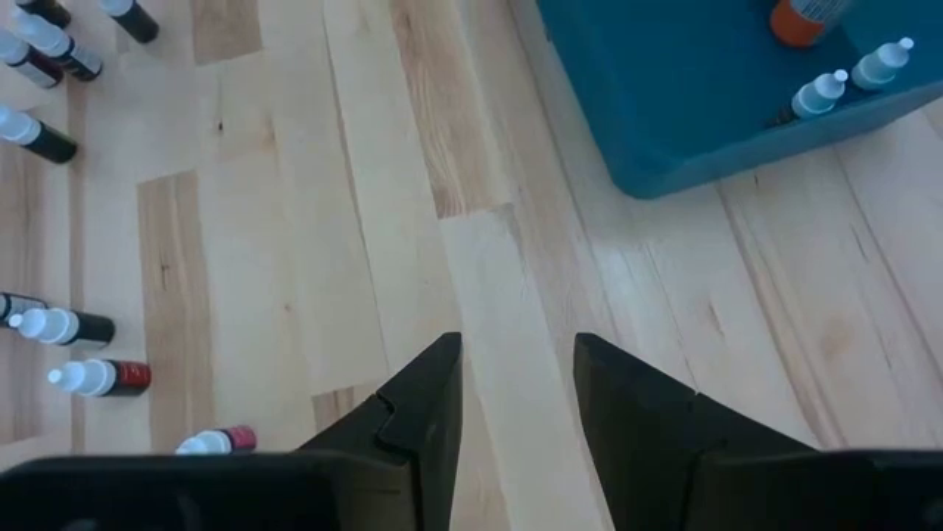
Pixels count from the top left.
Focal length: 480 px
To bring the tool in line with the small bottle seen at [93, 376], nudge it left.
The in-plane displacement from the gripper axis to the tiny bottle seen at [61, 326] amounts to 21.8 cm left and 5.6 cm down.
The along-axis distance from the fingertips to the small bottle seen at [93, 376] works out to 10.0 cm.
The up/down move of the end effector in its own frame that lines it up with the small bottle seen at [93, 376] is 7.4 cm down.
